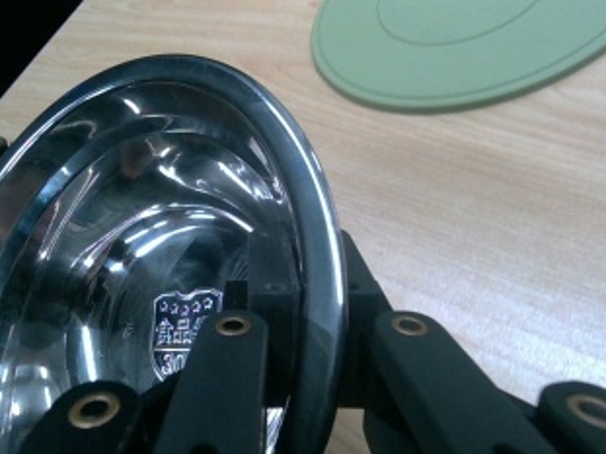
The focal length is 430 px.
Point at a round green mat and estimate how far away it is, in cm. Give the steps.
Position in the image: (470, 49)
Opposite edges: (312, 56), (599, 56)
Size in pixels = 599 - 312 = 287 px
Actual size ~ 13.2 cm
Distance = focal length * actual size / size in pixels = 430 * 13.2 / 287 = 19.8 cm
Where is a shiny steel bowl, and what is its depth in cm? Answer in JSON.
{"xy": [139, 242], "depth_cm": 17.4}
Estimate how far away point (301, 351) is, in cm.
7.5
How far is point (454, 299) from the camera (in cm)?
15.1
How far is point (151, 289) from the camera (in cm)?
16.8
